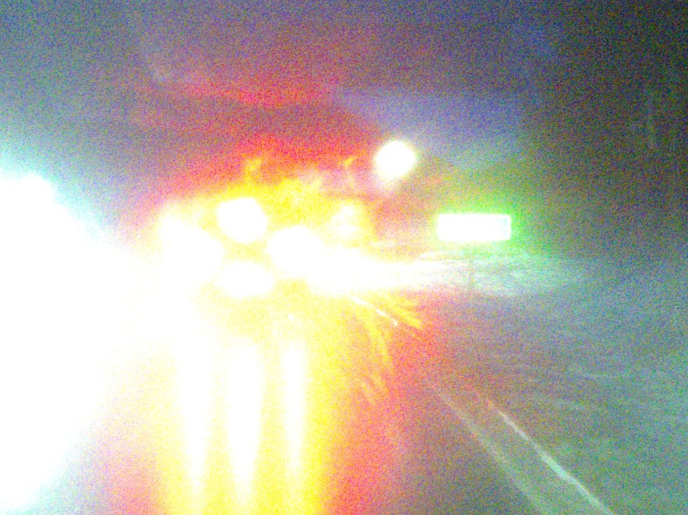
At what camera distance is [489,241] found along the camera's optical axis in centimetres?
3203

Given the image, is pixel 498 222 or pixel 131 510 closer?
pixel 131 510

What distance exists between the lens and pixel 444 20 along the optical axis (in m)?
31.9

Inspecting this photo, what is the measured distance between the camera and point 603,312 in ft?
106

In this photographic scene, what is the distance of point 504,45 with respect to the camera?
3187cm

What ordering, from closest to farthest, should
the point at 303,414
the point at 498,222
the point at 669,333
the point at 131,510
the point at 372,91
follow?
the point at 131,510 → the point at 669,333 → the point at 303,414 → the point at 498,222 → the point at 372,91

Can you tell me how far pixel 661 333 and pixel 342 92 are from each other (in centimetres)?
1445

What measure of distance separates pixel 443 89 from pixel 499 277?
2.92 meters

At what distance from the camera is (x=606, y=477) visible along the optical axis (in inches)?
457

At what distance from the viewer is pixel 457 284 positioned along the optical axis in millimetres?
32038

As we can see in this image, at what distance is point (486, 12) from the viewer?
31824mm

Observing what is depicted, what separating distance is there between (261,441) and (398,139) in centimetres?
1196

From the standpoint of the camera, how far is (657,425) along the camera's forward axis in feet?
51.9

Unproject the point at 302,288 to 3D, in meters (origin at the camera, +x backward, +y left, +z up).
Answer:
(-29.22, 0.57, -0.42)

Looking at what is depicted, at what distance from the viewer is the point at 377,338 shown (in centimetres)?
3213

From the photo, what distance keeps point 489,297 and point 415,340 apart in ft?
4.14

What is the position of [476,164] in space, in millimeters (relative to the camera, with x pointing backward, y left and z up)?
(-32028, -1974, 1377)

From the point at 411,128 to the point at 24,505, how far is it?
29024 mm

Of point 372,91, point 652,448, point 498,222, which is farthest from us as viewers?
point 372,91

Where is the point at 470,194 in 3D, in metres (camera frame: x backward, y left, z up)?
(-32.06, -1.89, 0.93)

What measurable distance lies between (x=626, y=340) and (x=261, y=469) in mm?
5710

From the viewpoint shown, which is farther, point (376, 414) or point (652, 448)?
point (376, 414)

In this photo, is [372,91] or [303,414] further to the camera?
[372,91]
